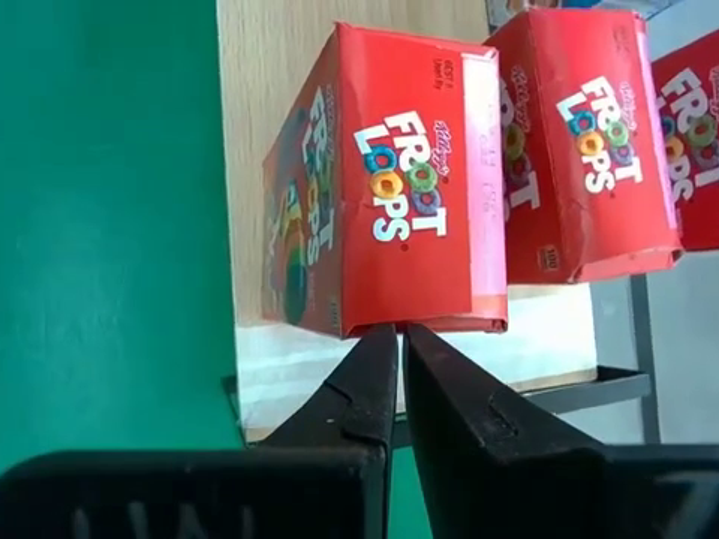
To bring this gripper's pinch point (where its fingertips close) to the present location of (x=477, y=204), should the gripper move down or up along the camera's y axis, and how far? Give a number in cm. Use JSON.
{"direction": "up", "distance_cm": 3.3}

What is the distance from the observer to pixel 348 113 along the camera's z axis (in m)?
0.111

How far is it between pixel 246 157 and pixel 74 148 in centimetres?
17.9

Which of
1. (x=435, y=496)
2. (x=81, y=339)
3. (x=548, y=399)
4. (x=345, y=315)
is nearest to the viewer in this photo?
(x=435, y=496)

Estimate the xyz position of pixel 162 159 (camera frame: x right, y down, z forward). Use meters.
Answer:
(-0.139, -0.078, 0.343)

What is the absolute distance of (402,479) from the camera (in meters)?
0.388

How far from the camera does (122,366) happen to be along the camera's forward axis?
0.328 metres

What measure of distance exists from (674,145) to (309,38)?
0.533 ft

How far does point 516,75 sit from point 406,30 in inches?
5.33

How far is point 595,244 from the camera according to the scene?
0.404ft

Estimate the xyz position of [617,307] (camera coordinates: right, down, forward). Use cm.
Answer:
(81.4, 12.0, 152.8)

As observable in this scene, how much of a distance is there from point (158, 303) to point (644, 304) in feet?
5.333

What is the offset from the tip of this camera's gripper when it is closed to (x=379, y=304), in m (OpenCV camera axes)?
(-0.006, -0.010, 0.001)

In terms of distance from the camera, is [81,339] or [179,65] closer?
[81,339]

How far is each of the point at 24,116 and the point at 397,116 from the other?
1.023ft

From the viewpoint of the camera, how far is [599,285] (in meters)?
1.512

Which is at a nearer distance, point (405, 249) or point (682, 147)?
point (405, 249)

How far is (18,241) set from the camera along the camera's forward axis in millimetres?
311

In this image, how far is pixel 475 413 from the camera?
6.6cm

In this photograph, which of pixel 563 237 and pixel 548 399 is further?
pixel 548 399

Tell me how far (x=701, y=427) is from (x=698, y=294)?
44.7cm

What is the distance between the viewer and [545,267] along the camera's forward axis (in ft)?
0.433

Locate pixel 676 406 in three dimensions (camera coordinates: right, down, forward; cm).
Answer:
(104.1, 45.0, 158.8)

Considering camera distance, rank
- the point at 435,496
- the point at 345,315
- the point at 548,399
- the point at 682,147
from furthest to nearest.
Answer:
the point at 548,399
the point at 682,147
the point at 345,315
the point at 435,496

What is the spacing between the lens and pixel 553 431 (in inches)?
2.44

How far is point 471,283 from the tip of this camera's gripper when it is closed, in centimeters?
2.2

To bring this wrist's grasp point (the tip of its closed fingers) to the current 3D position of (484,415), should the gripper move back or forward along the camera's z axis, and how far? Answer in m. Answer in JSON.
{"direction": "back", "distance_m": 0.044}
